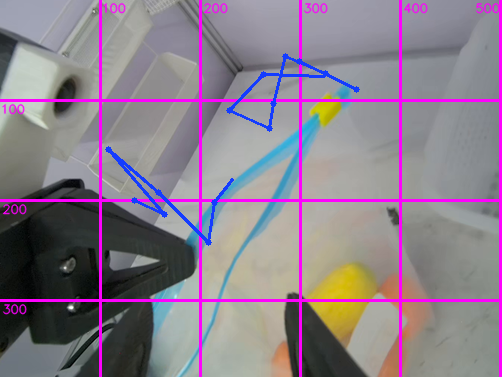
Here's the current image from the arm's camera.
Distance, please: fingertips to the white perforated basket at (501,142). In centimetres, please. approximately 43.1 centimetres
